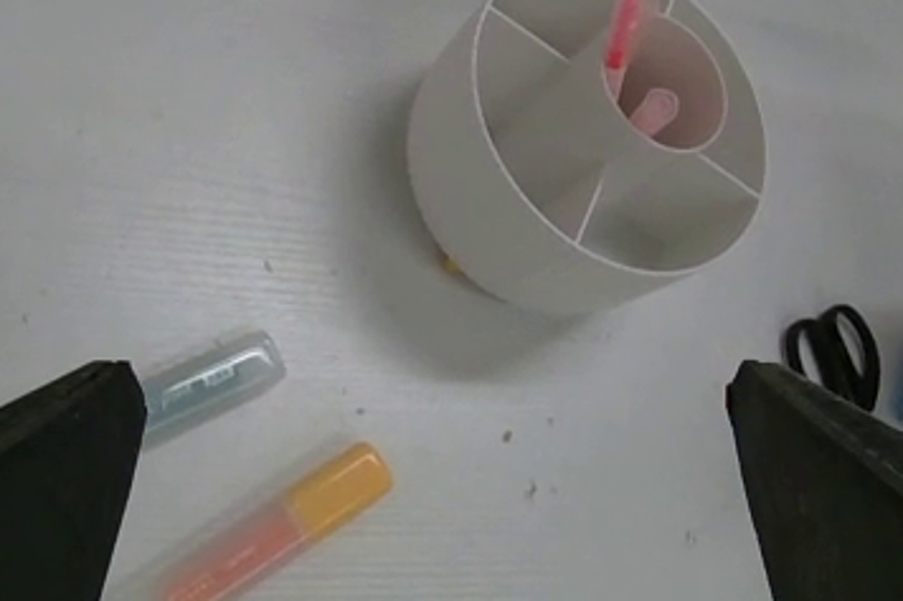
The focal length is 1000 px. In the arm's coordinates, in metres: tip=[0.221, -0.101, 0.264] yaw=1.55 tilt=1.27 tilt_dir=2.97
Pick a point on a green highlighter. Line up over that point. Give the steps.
Green highlighter: pixel (201, 381)
Spot straight below the gripper: (159, 534)
Error right in the image: about 0.009 m
Error up in the image: about 0.057 m
Image right, in the arm's axes = (cos(yaw), sin(yaw)) = (cos(1.55), sin(1.55)) = (0.021, 1.000)
Image up, in the arm's axes = (-sin(yaw), cos(yaw)) = (-1.000, 0.021)
Move = error right * image right + error up * image up = 0.009 * (0.021, 1.000) + 0.057 * (-1.000, 0.021) = (-0.057, 0.010) m
New position = tip + move = (0.221, -0.101) + (-0.057, 0.010) = (0.164, -0.091) m
Length of the move = sqrt((-0.057)^2 + 0.010^2) = 0.058 m
Lined up before moving (within 0.02 m)? 0.058 >= 0.02, so no
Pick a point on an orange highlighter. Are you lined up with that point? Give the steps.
Orange highlighter: pixel (252, 538)
Spot straight below the gripper: (159, 534)
Error right in the image: about 0.033 m
Error up in the image: about -0.001 m
Image right, in the arm's axes = (cos(yaw), sin(yaw)) = (cos(1.55), sin(1.55)) = (0.021, 1.000)
Image up, in the arm's axes = (-sin(yaw), cos(yaw)) = (-1.000, 0.021)
Move = error right * image right + error up * image up = 0.033 * (0.021, 1.000) + (-0.001) * (-1.000, 0.021) = (0.002, 0.033) m
New position = tip + move = (0.221, -0.101) + (0.002, 0.033) = (0.223, -0.068) m
Length of the move = sqrt(0.002^2 + 0.033^2) = 0.033 m
Lined up (within 0.02 m)? 0.033 >= 0.02, so no
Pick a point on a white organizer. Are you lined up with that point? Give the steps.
White organizer: pixel (594, 133)
Spot straight below the gripper: (159, 534)
Error right in the image: about 0.137 m
Error up in the image: about 0.151 m
Image right, in the arm's axes = (cos(yaw), sin(yaw)) = (cos(1.55), sin(1.55)) = (0.021, 1.000)
Image up, in the arm's axes = (-sin(yaw), cos(yaw)) = (-1.000, 0.021)
Move = error right * image right + error up * image up = 0.137 * (0.021, 1.000) + 0.151 * (-1.000, 0.021) = (-0.148, 0.140) m
New position = tip + move = (0.221, -0.101) + (-0.148, 0.140) = (0.073, 0.039) m
Length of the move = sqrt((-0.148)^2 + 0.140^2) = 0.204 m
Lined up (within 0.02 m)? 0.204 >= 0.02, so no
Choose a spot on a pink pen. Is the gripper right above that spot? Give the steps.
Pink pen: pixel (625, 19)
Spot straight below the gripper: (159, 534)
Error right in the image: about 0.127 m
Error up in the image: about 0.178 m
Image right, in the arm's axes = (cos(yaw), sin(yaw)) = (cos(1.55), sin(1.55)) = (0.021, 1.000)
Image up, in the arm's axes = (-sin(yaw), cos(yaw)) = (-1.000, 0.021)
Move = error right * image right + error up * image up = 0.127 * (0.021, 1.000) + 0.178 * (-1.000, 0.021) = (-0.175, 0.131) m
New position = tip + move = (0.221, -0.101) + (-0.175, 0.131) = (0.046, 0.030) m
Length of the move = sqrt((-0.175)^2 + 0.131^2) = 0.219 m
Lined up (within 0.02 m)? 0.219 >= 0.02, so no
